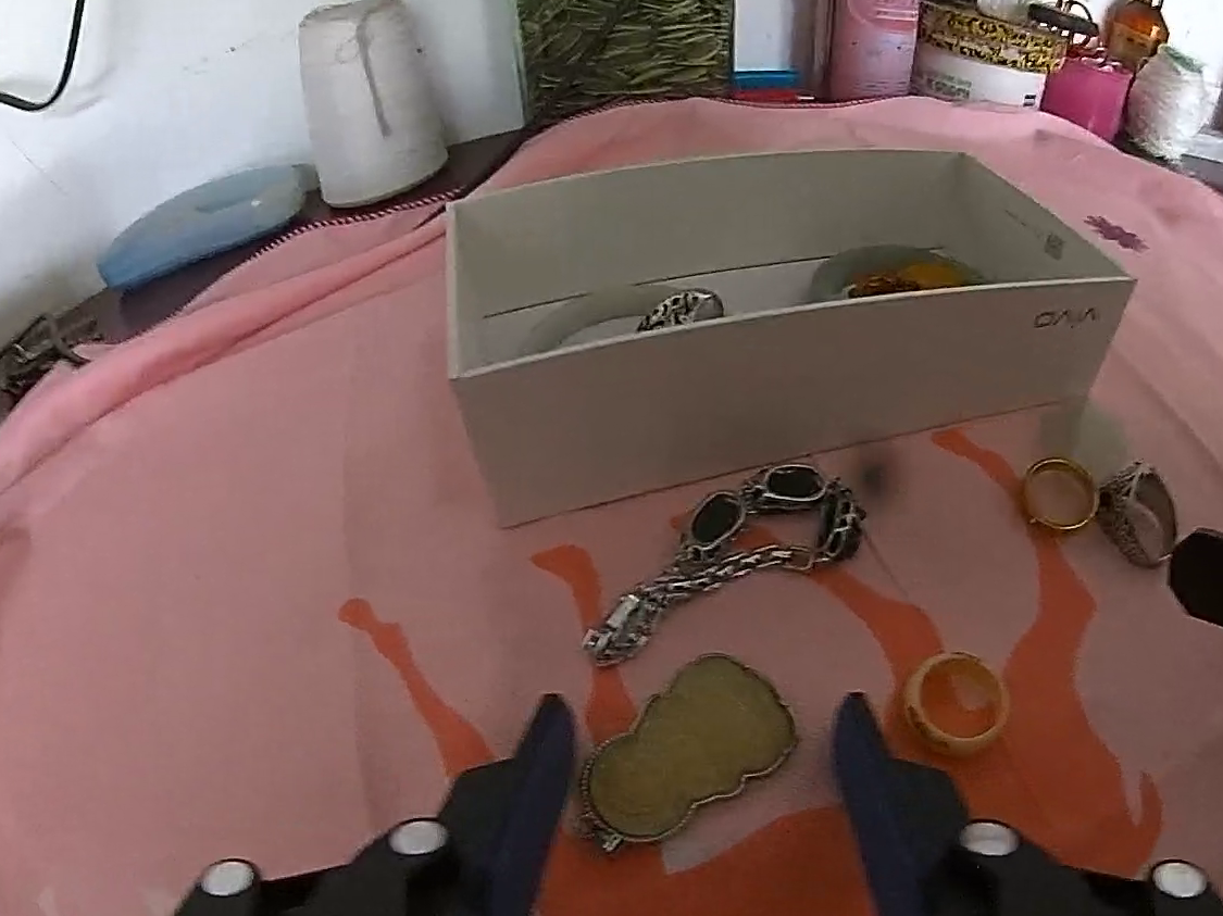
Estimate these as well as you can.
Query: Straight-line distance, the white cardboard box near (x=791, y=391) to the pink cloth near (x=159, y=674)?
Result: Measured in 3D, the distance from the white cardboard box to the pink cloth is 0.179 m.
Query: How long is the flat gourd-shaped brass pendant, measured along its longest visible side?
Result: The real-world length of the flat gourd-shaped brass pendant comes to approximately 0.046 m.
